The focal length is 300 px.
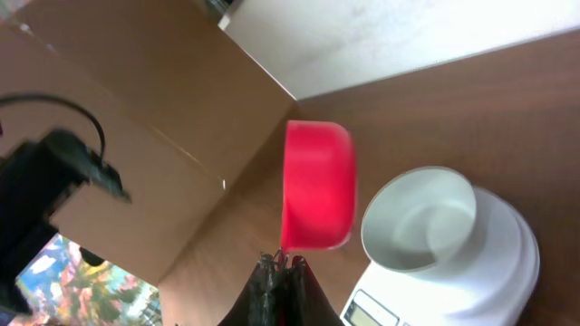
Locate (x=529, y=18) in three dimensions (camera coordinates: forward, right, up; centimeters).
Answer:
(43.0, 35.6, 21.3)

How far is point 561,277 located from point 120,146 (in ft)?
3.287

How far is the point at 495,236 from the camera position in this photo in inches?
10.59

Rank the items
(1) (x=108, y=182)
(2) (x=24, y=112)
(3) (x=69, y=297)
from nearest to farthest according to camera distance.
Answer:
(1) (x=108, y=182) → (2) (x=24, y=112) → (3) (x=69, y=297)

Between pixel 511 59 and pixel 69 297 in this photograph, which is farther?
pixel 69 297

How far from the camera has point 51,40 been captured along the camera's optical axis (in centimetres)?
81.7

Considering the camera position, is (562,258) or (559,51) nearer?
(562,258)

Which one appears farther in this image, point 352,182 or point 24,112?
point 24,112

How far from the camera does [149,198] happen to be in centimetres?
93.9

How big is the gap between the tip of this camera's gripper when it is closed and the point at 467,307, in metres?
0.241

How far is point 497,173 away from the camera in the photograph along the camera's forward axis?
0.352 metres

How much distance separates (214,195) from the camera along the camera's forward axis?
1.020m

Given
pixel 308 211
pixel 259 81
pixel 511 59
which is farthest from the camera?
pixel 259 81

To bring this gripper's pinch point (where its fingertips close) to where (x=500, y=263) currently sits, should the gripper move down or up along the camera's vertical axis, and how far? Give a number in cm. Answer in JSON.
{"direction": "down", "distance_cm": 5.4}

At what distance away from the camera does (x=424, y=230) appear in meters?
0.324

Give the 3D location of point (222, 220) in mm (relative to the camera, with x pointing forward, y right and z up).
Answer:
(888, -196, -175)

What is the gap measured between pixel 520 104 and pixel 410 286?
0.291 metres

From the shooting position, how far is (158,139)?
941 mm

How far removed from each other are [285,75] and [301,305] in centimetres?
102.1

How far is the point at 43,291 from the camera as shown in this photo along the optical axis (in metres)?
1.962

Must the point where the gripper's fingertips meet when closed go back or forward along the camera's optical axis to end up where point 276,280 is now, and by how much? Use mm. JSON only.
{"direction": "back", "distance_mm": 18}

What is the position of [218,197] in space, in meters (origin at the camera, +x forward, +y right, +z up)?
(1.027, -0.239, -0.123)

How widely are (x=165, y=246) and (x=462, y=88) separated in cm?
93.3

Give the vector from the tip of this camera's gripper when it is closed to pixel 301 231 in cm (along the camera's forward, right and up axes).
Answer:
(0.0, 0.5, 1.3)

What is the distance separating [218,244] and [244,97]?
0.522 meters

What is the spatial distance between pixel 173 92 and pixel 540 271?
972 mm

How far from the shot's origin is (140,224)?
932 millimetres
